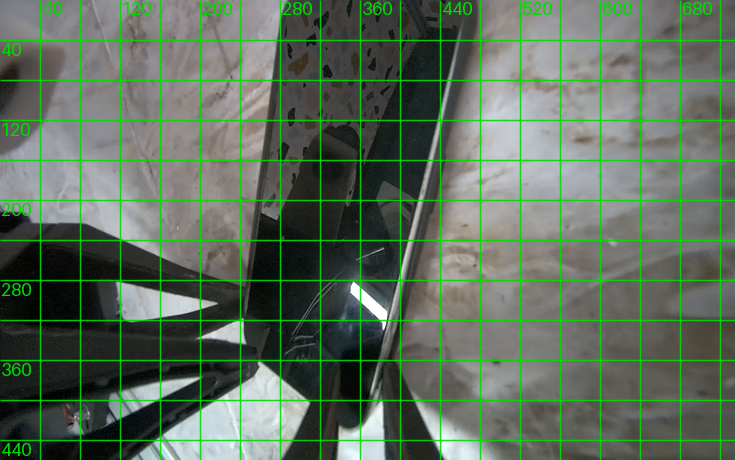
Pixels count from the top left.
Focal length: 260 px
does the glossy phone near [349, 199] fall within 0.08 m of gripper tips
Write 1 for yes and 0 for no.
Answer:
1
